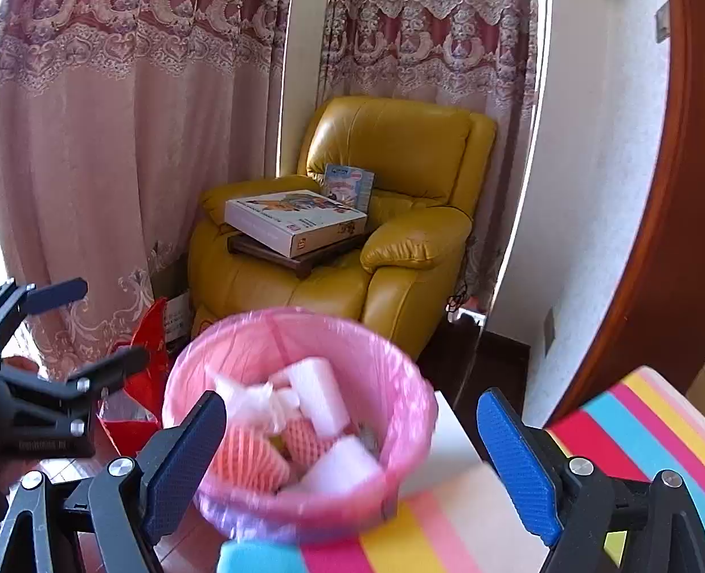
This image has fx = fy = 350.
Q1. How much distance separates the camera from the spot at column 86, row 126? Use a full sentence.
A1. Looking through the camera, the spot at column 86, row 126 is about 71 cm away.

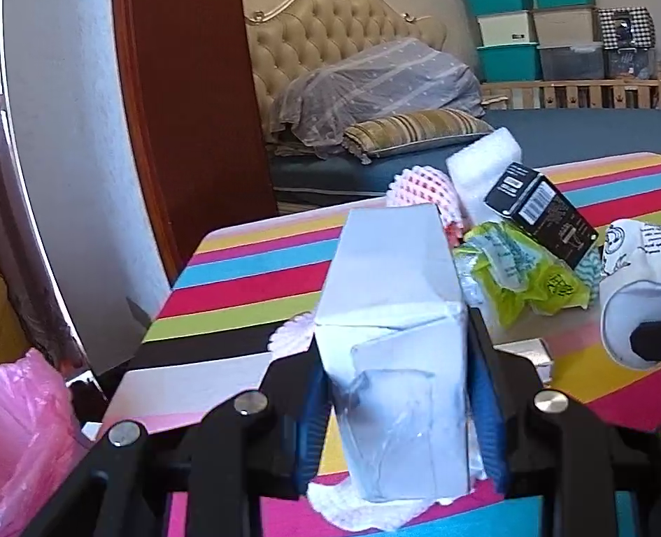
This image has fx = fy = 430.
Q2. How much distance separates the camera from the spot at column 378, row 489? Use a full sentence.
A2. Looking through the camera, the spot at column 378, row 489 is about 11 cm away.

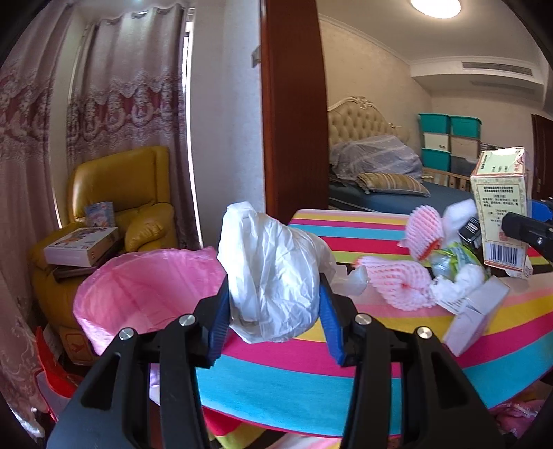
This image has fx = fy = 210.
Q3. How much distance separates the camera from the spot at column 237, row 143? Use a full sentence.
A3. Looking through the camera, the spot at column 237, row 143 is about 111 cm away.

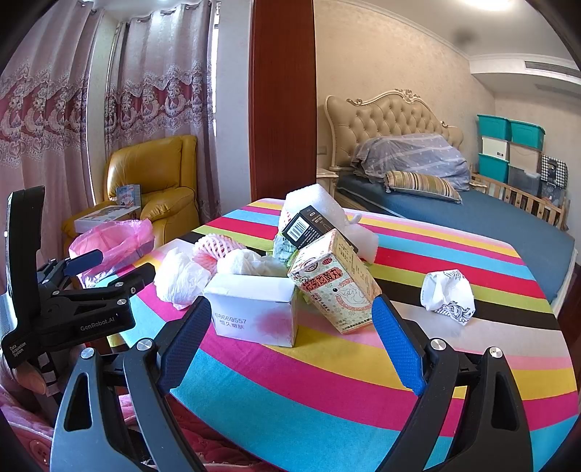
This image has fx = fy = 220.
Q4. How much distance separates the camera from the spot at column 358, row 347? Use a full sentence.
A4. Looking through the camera, the spot at column 358, row 347 is about 21 cm away.

